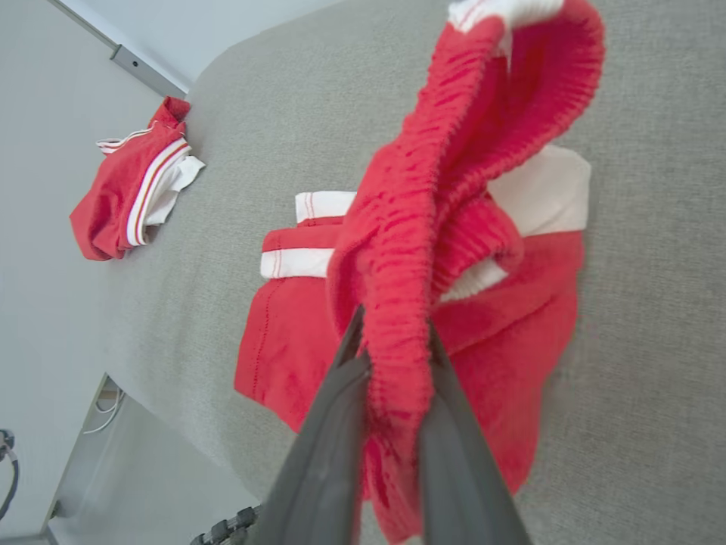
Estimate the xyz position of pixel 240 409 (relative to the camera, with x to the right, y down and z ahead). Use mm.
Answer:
(-87, 97, 274)

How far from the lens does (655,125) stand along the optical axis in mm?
155

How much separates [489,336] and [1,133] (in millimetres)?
1030

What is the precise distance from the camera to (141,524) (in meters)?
0.864

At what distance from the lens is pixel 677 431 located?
12.2 cm

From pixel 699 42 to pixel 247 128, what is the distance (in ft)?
1.154

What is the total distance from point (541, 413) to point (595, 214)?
0.301 ft

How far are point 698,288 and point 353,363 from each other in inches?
5.59

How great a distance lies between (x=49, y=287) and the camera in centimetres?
86.7

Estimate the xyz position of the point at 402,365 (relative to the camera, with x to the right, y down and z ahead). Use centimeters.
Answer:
(0.8, 1.8, 7.1)

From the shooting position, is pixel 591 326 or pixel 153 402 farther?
pixel 153 402

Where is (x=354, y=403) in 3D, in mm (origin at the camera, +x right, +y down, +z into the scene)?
(-2, 24, 69)

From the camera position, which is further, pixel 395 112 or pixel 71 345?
pixel 71 345

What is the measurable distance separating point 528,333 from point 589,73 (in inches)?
3.68

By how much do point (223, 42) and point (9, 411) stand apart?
913 millimetres

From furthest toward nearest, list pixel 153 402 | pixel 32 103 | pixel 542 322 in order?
pixel 32 103 → pixel 153 402 → pixel 542 322

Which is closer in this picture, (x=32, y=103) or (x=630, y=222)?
(x=630, y=222)

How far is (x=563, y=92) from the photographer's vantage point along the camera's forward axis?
0.093m

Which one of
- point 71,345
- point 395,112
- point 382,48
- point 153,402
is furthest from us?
point 71,345

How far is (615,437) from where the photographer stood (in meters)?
0.133

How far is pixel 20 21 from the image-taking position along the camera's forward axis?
0.750 meters

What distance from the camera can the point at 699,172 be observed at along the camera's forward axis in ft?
0.454

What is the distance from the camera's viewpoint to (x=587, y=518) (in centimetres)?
13.3
